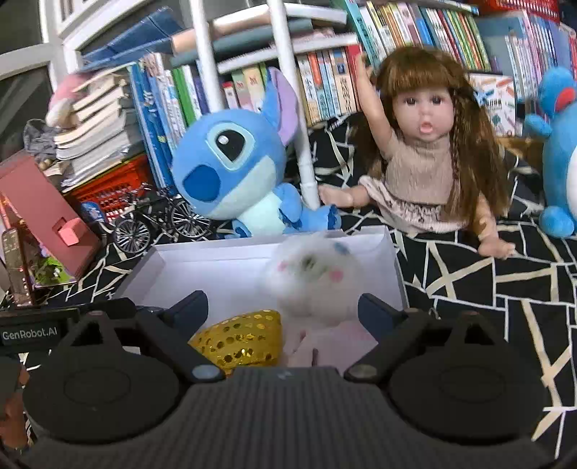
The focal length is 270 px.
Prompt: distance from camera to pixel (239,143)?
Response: 10.3 in

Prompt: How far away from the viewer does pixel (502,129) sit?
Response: 11.6 in

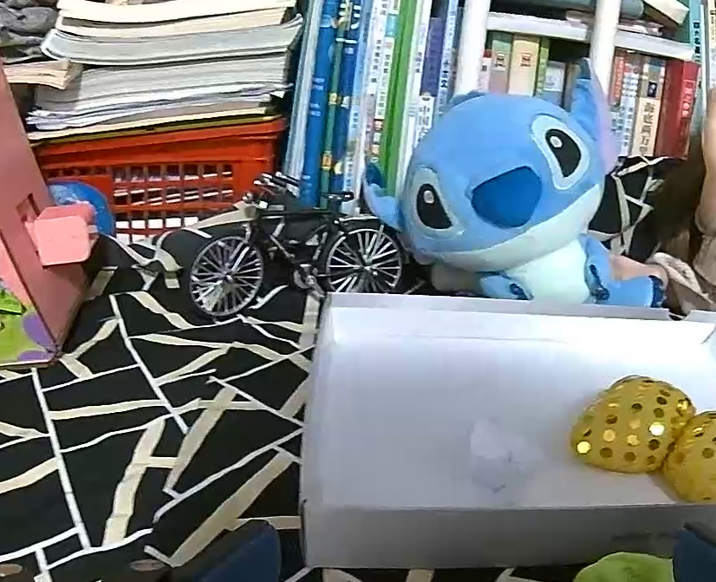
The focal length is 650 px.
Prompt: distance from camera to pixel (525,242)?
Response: 17.2 in

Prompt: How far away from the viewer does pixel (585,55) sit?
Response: 21.4 in

